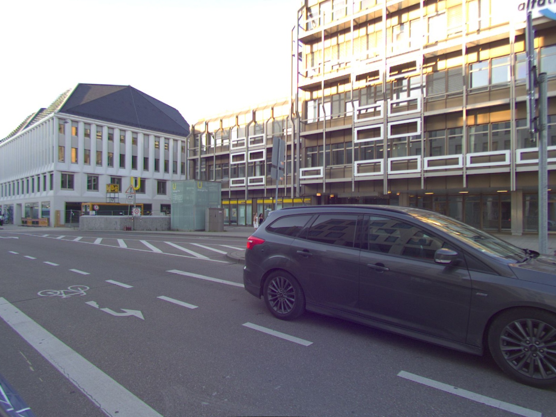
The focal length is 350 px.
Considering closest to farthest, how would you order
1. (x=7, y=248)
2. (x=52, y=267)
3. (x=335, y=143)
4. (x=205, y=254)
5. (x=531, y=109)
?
(x=531, y=109) → (x=52, y=267) → (x=205, y=254) → (x=7, y=248) → (x=335, y=143)

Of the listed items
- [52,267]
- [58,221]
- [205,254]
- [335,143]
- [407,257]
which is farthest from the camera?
[58,221]

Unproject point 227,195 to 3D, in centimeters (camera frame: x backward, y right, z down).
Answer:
(-3939, -575, -149)

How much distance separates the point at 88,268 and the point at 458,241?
8.24 meters

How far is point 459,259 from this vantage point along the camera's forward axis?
3.22 m

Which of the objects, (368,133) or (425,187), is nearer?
(425,187)

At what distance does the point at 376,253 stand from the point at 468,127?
909 inches

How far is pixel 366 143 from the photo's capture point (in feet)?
92.4

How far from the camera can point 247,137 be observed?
3630cm

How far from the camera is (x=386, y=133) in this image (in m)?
25.0

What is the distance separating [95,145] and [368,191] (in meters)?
35.4

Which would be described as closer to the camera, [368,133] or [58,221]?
[368,133]

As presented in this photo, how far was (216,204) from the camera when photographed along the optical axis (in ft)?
96.2

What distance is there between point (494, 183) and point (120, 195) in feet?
139

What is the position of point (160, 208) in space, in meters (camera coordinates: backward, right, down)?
(-50.73, -17.30, 0.00)

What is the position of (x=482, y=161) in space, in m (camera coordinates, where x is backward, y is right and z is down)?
(-22.37, 13.03, -2.94)

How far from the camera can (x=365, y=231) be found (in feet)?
12.8

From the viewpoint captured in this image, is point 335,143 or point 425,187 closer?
point 425,187

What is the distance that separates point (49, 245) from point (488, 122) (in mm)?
25097

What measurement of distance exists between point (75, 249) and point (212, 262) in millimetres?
6724

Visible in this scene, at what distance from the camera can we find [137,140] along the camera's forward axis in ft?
158

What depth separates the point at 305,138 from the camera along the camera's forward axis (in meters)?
30.3

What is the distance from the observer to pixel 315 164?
1283 inches
